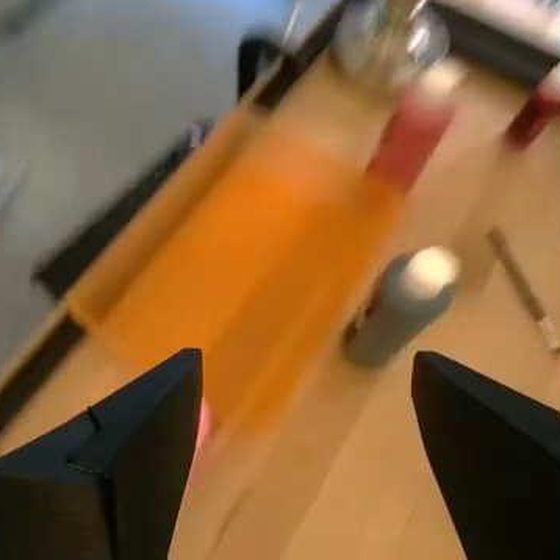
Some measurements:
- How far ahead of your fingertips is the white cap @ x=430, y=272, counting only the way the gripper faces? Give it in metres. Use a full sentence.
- The white cap @ x=430, y=272 lies ahead of the gripper tips, along the gripper axis, by 0.204 m.
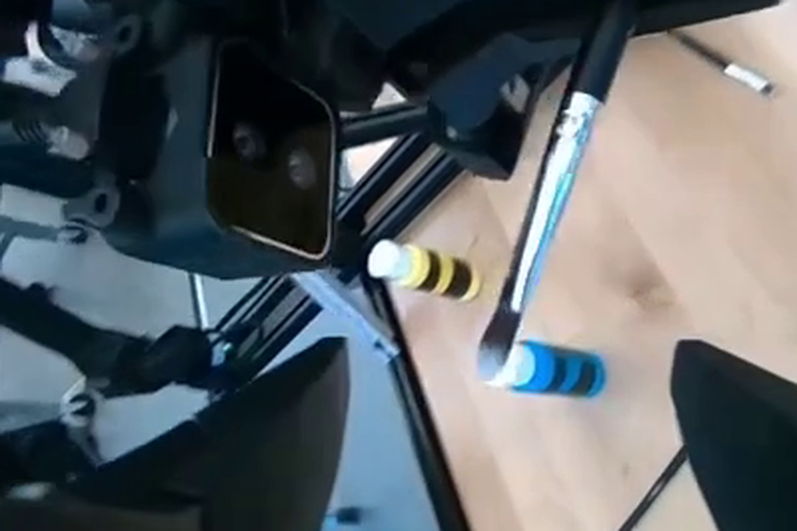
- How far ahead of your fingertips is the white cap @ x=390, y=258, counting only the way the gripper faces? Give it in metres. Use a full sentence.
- The white cap @ x=390, y=258 lies ahead of the gripper tips, along the gripper axis, by 0.365 m.
